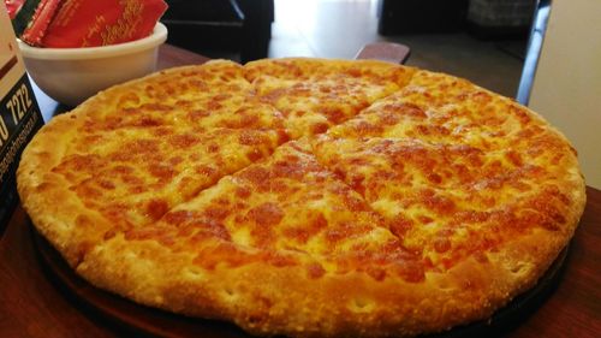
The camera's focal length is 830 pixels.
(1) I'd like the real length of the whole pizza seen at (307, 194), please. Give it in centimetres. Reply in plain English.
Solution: In the real world, the longest dimension of the whole pizza seen at (307, 194) is about 32.4 cm.
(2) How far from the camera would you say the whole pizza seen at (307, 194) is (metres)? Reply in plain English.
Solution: The camera is separated from the whole pizza seen at (307, 194) by 0.477 m.
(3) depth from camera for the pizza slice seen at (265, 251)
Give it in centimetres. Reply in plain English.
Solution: The z-distance from the camera to the pizza slice seen at (265, 251) is 41.7 cm.
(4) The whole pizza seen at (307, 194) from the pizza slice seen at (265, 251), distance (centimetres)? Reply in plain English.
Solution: The distance of the whole pizza seen at (307, 194) from the pizza slice seen at (265, 251) is about 7.0 cm.
